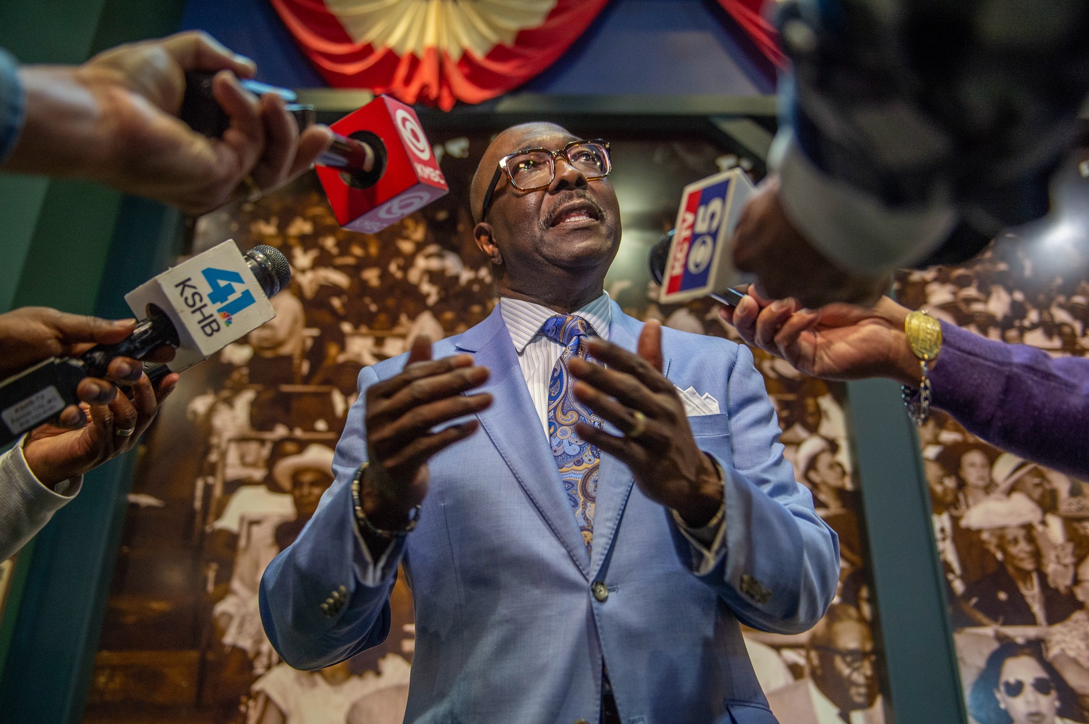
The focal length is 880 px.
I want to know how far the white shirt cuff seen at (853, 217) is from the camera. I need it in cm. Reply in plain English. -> Looking through the camera, the white shirt cuff seen at (853, 217) is about 45.5 cm away.
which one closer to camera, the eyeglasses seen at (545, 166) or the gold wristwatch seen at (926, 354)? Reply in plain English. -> Of the eyeglasses seen at (545, 166) and the gold wristwatch seen at (926, 354), the lower depth value goes to the gold wristwatch.
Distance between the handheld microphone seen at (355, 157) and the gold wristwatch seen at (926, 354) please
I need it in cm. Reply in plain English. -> The direct distance between the handheld microphone seen at (355, 157) and the gold wristwatch seen at (926, 354) works out to 47.0 cm.
